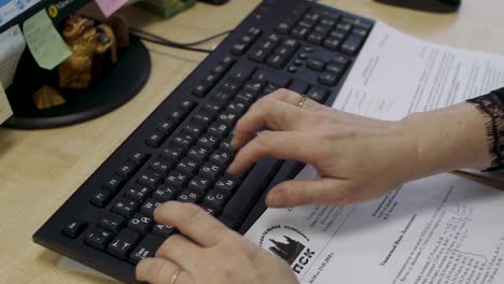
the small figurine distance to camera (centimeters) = 100
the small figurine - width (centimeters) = 6
